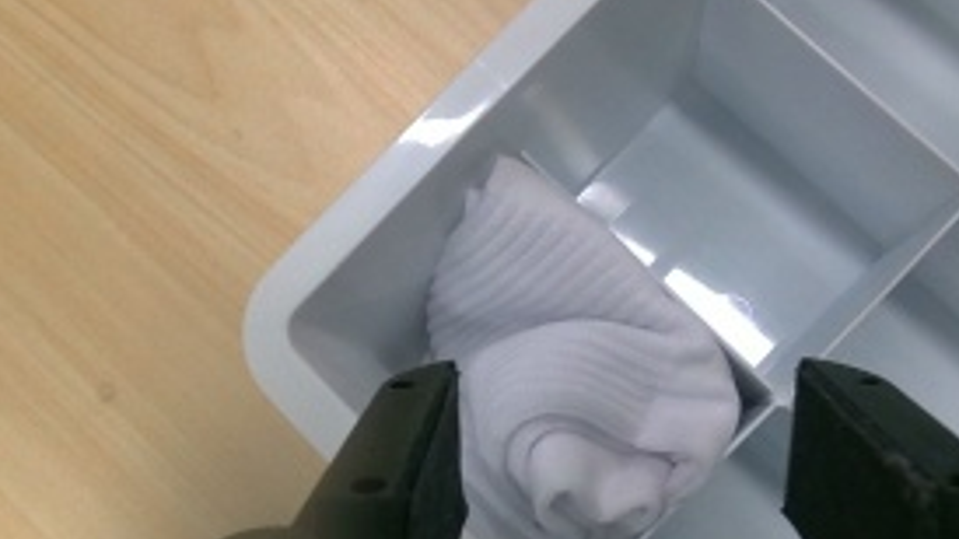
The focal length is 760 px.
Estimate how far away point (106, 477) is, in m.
0.220
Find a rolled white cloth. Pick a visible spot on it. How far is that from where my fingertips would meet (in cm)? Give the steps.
Where the fingertips would meet: at (618, 418), depth: about 11.2 cm
Rolled white cloth: at (579, 376), depth: about 14.7 cm
Ahead = object depth - fingertip depth = 14.7 - 11.2 = 3.5 cm
Right of the fingertips: about -0.5 cm
Down from the fingertips: about -0.6 cm
Distance = sqrt(ahead^2 + right^2 + down^2) = sqrt(3.5^2 + (-0.5)^2 + (-0.6)^2) = 3.6 cm
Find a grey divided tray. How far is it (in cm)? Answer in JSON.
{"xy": [344, 253], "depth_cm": 13.5}
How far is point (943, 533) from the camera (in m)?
0.070
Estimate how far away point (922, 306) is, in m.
0.203
